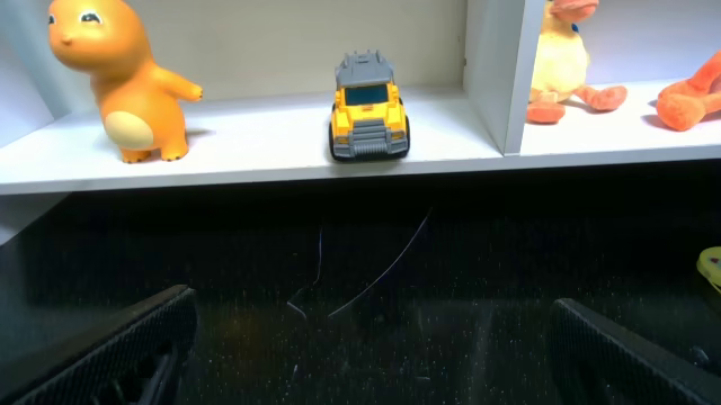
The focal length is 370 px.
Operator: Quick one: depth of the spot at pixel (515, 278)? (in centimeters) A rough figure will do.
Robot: 30 cm
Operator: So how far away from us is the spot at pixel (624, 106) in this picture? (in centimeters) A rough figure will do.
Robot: 33 cm
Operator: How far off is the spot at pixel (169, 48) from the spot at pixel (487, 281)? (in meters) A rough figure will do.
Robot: 0.44 m
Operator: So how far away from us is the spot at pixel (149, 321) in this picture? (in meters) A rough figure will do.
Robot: 0.08 m
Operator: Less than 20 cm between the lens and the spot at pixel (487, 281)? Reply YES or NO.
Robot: NO
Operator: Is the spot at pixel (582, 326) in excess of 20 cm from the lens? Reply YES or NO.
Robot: NO
